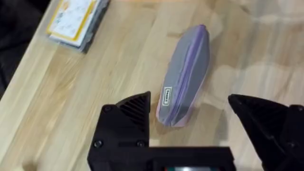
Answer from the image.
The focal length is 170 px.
**Determine whether the small white label seen at (168,96) is positioned at a distance of less than 15 centimetres from the camera.**
No.

**Depth estimate for the surface at (225,84), please. A rough figure will do. Write numbers in words.**
Forty centimetres.

**Which object lies further away from the lens, the surface at (278,43) or the surface at (36,36)?**
The surface at (36,36).

